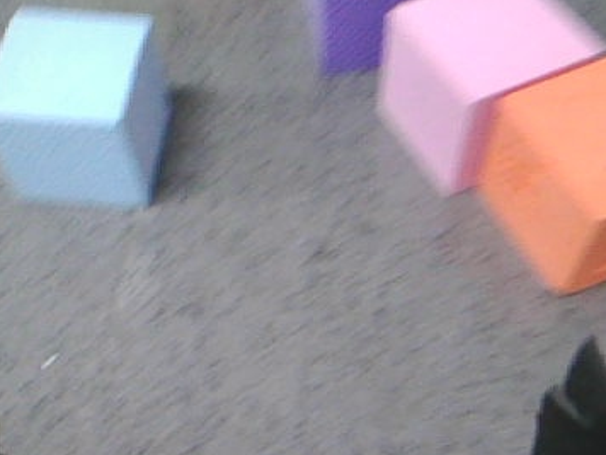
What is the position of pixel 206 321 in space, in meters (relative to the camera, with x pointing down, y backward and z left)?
(0.038, -0.337, 0.039)

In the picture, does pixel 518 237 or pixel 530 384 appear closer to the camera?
pixel 530 384

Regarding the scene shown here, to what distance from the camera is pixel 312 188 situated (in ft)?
1.229

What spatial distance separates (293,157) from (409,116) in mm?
55

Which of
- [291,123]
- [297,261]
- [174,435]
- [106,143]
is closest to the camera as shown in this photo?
[174,435]

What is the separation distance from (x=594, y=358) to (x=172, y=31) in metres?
0.348

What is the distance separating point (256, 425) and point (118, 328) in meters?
0.070

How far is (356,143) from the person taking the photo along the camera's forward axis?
389 mm

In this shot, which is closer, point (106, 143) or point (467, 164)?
point (106, 143)

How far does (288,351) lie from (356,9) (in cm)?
15.7

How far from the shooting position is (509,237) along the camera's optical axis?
35.9 cm

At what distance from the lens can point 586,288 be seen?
1.134 ft

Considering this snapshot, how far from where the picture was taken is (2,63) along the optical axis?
1.107 feet

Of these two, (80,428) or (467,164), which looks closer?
(80,428)

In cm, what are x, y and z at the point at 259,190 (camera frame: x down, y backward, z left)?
(-1.7, -37.4, 1.9)

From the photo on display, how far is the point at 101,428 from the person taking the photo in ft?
1.024

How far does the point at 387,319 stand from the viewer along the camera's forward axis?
1.108 feet

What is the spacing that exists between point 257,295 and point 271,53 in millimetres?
139

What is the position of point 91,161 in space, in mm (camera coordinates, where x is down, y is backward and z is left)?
(-27, -342, 88)

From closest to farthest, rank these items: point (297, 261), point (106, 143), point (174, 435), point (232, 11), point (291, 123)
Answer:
1. point (174, 435)
2. point (106, 143)
3. point (297, 261)
4. point (291, 123)
5. point (232, 11)

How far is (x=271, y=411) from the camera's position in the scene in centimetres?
31.6

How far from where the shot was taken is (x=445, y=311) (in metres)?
0.340

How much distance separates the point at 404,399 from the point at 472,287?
58 mm
